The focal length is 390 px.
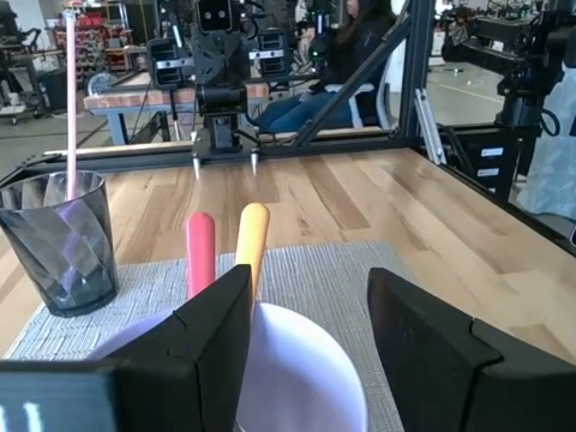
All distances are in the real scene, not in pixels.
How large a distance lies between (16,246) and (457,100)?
409.5 cm

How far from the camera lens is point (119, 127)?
1.968m

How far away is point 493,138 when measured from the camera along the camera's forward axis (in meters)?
0.881

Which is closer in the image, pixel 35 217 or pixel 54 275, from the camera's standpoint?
pixel 35 217

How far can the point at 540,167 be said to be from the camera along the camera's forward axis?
285.6 cm

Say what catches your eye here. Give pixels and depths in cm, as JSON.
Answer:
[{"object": "bowl", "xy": [292, 359], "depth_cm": 24.5}]

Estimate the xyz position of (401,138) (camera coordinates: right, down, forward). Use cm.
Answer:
(24.5, -16.7, 84.4)

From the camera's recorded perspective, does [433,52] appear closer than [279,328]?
No

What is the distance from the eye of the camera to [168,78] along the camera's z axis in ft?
1.869

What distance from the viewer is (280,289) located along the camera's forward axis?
406 mm

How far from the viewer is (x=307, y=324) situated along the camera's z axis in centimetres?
23.7

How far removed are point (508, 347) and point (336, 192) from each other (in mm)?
583

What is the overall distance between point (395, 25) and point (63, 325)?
0.761 meters

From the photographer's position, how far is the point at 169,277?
432 millimetres

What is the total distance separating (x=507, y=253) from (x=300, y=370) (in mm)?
330

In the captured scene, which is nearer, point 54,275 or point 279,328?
point 279,328

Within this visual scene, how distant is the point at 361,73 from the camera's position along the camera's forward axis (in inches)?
30.10

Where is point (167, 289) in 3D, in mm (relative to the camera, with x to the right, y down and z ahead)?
(-129, 79, 413)
